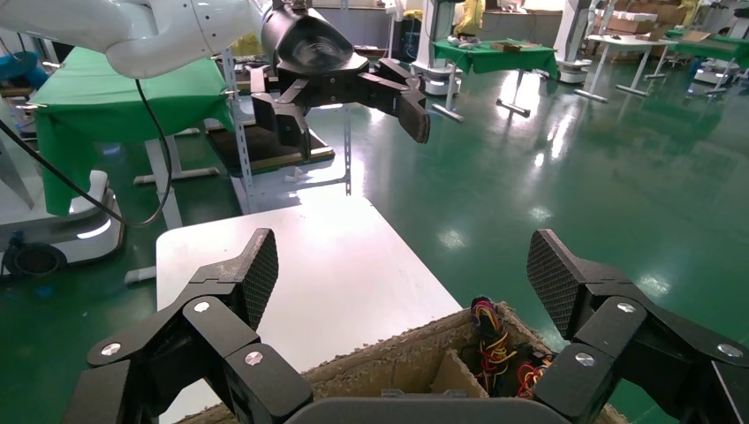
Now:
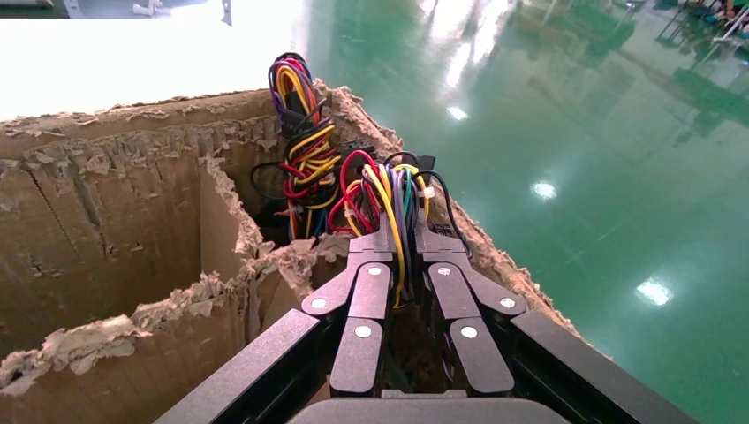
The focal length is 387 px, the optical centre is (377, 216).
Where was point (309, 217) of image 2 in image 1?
[494, 379]
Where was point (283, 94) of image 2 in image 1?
[478, 315]
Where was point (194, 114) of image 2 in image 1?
[439, 329]
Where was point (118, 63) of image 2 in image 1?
[305, 239]
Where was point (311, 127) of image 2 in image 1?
[498, 336]
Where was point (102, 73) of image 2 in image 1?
[297, 249]
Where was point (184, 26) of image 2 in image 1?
[338, 204]
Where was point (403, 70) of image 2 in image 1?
[488, 192]
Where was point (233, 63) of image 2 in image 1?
[377, 230]
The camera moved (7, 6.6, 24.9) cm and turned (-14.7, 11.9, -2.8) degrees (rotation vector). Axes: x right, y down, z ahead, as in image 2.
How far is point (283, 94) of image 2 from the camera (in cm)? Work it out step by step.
Same point in image 1: (478, 315)
Lens distortion: small
Corrected for the turn = (478, 315) rotated by (14.7, -11.9, 2.8) degrees = (391, 215)
Shift in y = 215 - 94 = 121 px
Pixels from centre = 215 - 216 = -1 px
Depth = (focal length * move down - pixels from centre * move ahead) / shift = (387 * 6.6 - (-1) * 24.9) / 121 = (2554.2 - (-24.9)) / 121 = 2579.1 / 121 = 21.3 cm
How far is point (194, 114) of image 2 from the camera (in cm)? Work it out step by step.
Same point in image 1: (439, 329)
Lens distortion: small
Corrected for the turn = (439, 329) rotated by (14.7, -11.9, 2.8) degrees = (354, 227)
Shift in x = 354 - 194 = 160 px
Pixels from centre = 354 - 377 = -23 px
Depth = (focal length * move right - pixels from centre * move ahead) / shift = (387 * 7 - (-23) * 24.9) / 160 = (2709 - (-572.7)) / 160 = 3281.7 / 160 = 20.5 cm
